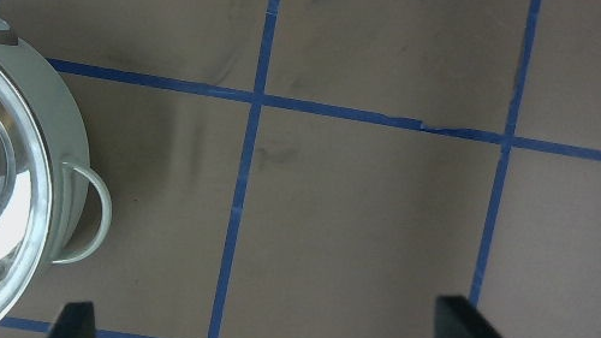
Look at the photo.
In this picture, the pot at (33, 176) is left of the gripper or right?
left
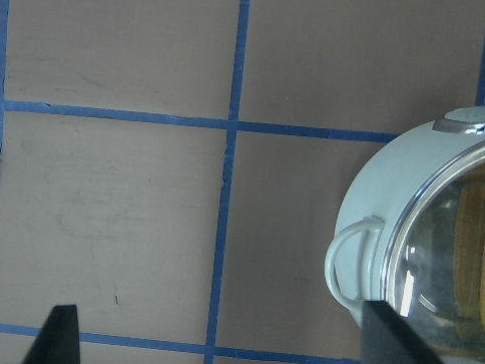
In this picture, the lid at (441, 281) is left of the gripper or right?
right
